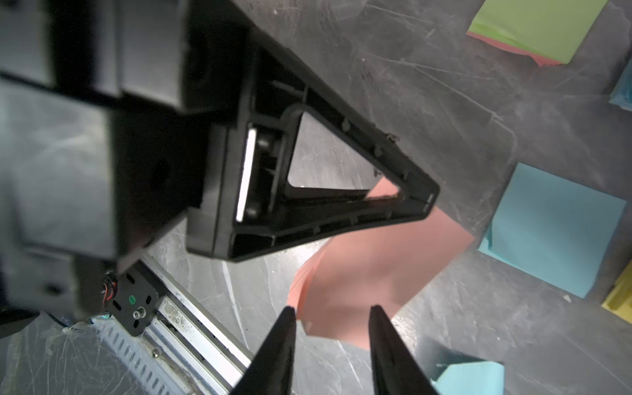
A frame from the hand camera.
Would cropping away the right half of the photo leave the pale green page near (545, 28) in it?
No

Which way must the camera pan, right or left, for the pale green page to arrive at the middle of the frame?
Right

